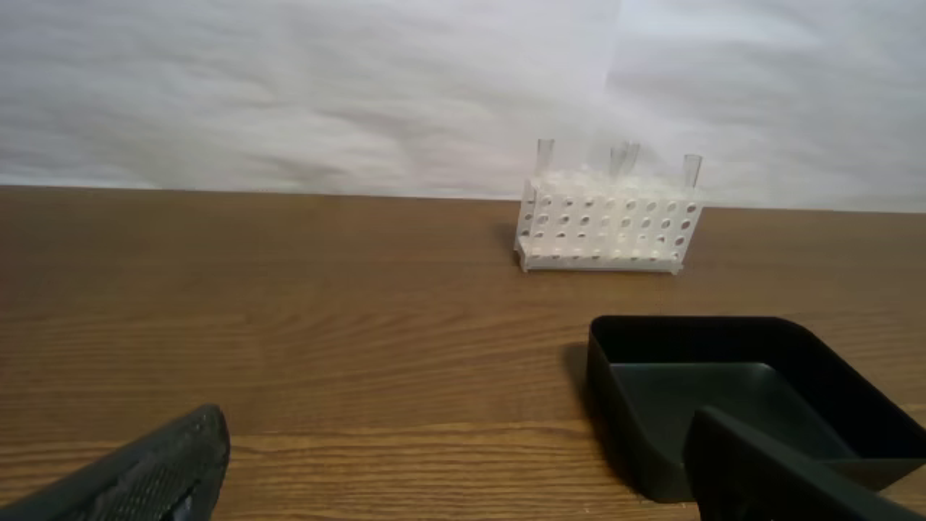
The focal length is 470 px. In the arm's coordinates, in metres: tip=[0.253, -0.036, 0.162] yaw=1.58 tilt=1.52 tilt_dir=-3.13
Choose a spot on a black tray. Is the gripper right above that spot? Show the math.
Black tray: at (750, 366)
Going straight down, the gripper lands: below the picture
Offset right in the picture ≈ 0.253 m
Offset up in the picture ≈ 0.235 m
Picture right, in the arm's axes = (cos(yaw), sin(yaw)) = (cos(1.58), sin(1.58)) = (-0.009, 1.000)
Picture up, in the arm's axes = (-sin(yaw), cos(yaw)) = (-1.000, -0.009)
Move = offset right * picture right + offset up * picture up = 0.253 * (-0.009, 1.000) + 0.235 * (-1.000, -0.009) = (-0.237, 0.251) m
Goal = tip + move = (0.253, -0.036) + (-0.237, 0.251) = (0.016, 0.215) m
Distance to move = sqrt((-0.237)^2 + 0.251^2) = 0.345 m
Lined up (within 0.02 m)? 0.345 >= 0.02, so no
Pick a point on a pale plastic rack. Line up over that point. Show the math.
Pale plastic rack: at (609, 219)
Going straight down, the gripper lands: below the picture
Offset right in the picture ≈ 0.154 m
Offset up in the picture ≈ 0.372 m
Picture right, in the arm's axes = (cos(yaw), sin(yaw)) = (cos(1.58), sin(1.58)) = (-0.009, 1.000)
Picture up, in the arm's axes = (-sin(yaw), cos(yaw)) = (-1.000, -0.009)
Move = offset right * picture right + offset up * picture up = 0.154 * (-0.009, 1.000) + 0.372 * (-1.000, -0.009) = (-0.373, 0.151) m
Goal = tip + move = (0.253, -0.036) + (-0.373, 0.151) = (-0.120, 0.115) m
Distance to move = sqrt((-0.373)^2 + 0.151^2) = 0.402 m
Already lined up (within 0.02 m)? 0.402 >= 0.02, so no
